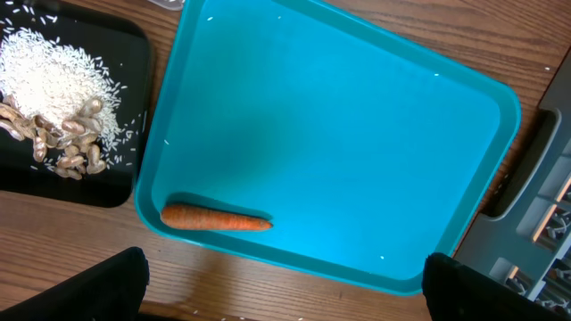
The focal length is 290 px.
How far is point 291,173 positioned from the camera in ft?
1.153

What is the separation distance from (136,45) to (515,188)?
1.577ft

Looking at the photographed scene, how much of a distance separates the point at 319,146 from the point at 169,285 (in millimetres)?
265

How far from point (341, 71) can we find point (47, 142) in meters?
0.323

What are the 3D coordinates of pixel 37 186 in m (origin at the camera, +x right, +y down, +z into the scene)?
(-0.274, 0.028, 0.314)

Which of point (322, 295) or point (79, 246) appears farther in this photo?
point (322, 295)

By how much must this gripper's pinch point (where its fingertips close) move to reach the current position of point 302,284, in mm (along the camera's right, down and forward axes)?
(22, 137, 305)

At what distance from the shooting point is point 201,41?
0.300 meters

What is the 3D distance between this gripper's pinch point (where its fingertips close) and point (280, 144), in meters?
0.251

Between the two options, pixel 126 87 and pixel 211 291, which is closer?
pixel 126 87

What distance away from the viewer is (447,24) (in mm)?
329

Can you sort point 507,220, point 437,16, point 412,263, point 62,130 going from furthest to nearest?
1. point 412,263
2. point 507,220
3. point 437,16
4. point 62,130

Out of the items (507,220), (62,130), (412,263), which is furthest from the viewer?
(412,263)

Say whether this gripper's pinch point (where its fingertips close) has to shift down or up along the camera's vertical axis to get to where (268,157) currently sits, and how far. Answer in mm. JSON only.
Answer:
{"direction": "up", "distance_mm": 39}

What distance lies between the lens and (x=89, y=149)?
0.313m

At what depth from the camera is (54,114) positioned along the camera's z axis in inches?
11.73

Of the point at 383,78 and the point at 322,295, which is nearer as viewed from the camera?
the point at 383,78

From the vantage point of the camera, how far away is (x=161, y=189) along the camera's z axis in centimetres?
33.8

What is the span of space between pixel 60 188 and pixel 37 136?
59mm

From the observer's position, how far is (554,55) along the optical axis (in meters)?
0.354

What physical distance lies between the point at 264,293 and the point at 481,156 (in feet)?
1.123

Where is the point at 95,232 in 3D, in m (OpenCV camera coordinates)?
(-0.229, 0.085, 0.345)

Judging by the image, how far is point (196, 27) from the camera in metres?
0.295

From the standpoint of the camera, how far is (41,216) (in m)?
0.332

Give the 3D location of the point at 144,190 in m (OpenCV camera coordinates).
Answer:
(-0.161, 0.033, 0.328)

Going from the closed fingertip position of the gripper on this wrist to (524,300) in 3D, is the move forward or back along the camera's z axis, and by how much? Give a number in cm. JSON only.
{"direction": "back", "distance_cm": 3.2}

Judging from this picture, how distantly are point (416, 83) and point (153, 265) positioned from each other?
15.47 inches
